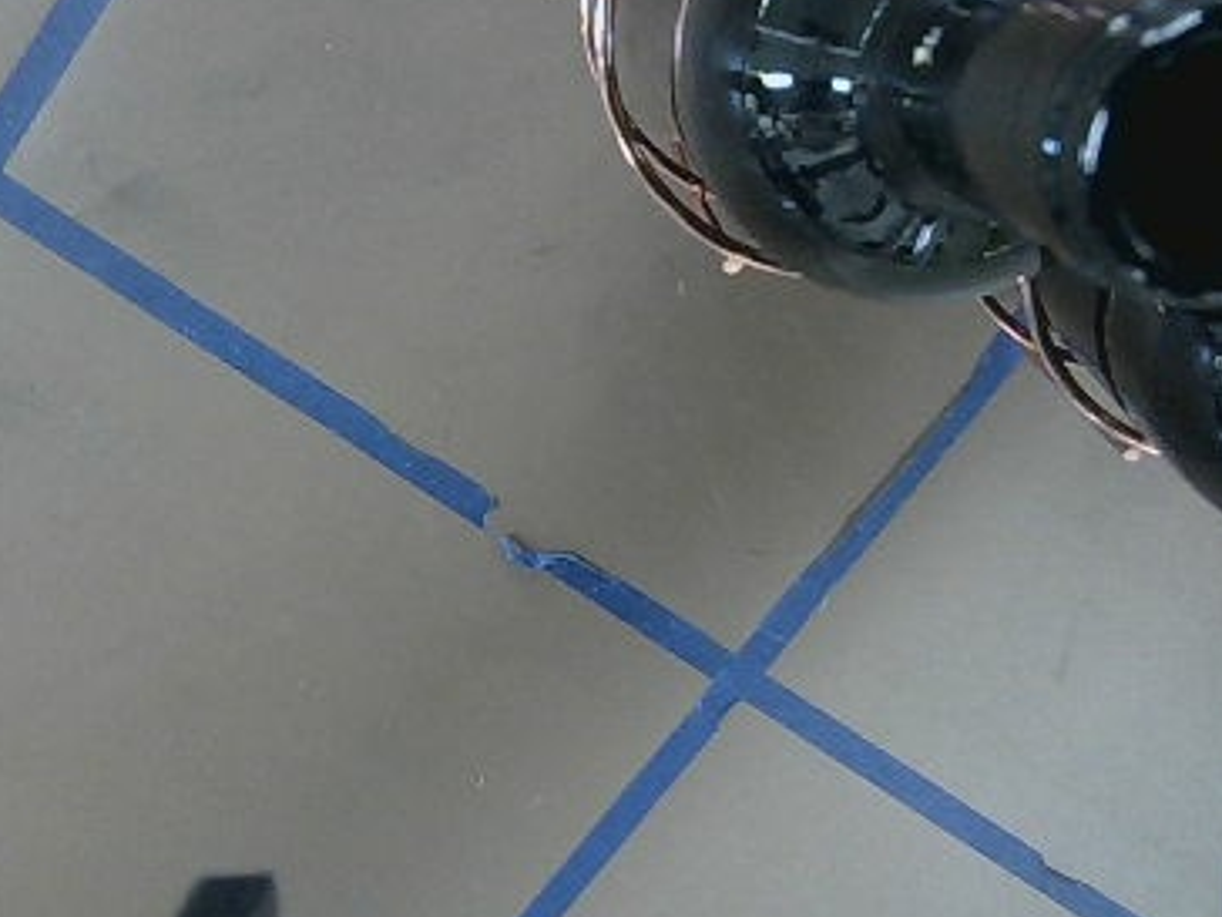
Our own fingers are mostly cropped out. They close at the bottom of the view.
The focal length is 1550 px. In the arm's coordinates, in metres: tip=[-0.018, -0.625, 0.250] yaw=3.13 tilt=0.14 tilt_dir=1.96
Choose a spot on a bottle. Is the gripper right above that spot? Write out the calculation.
Bottle: pixel (938, 82)
Going straight down, the gripper lands at: (622, 341)
Gap right in the image ≈ 0.041 m
Gap up in the image ≈ 0.076 m
Image right, in the arm's axes = (cos(yaw), sin(yaw)) = (cos(3.13), sin(3.13)) = (-1.000, 0.012)
Image up, in the arm's axes = (-sin(yaw), cos(yaw)) = (-0.012, -1.000)
Move = gap right · image right + gap up · image up = 0.041 · (-1.000, 0.012) + 0.076 · (-0.012, -1.000) = (-0.042, -0.076) m
Goal = tip + move = (-0.018, -0.625) + (-0.042, -0.076) = (-0.060, -0.701) m
Distance to move = √((-0.042)² + (-0.076)²) = 0.087 m
Lined up (within 0.02 m)? 0.087 ≥ 0.02, so no
